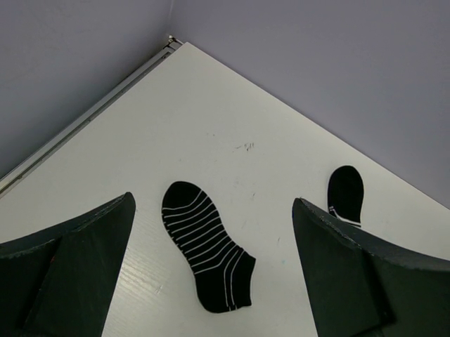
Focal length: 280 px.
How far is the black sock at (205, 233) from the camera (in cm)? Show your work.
Actual size ≈ 20.4 cm
Edge pixels: (181, 182), (240, 307)
Apparent size = √((240 − 181)² + (307 − 182)²) = 138 px
Distance = focal length × actual size ÷ apparent size = 280 × 20.4 ÷ 138 = 41.4 cm
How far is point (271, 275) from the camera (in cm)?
42.4
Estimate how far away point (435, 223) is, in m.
0.60
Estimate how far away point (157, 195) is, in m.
0.43
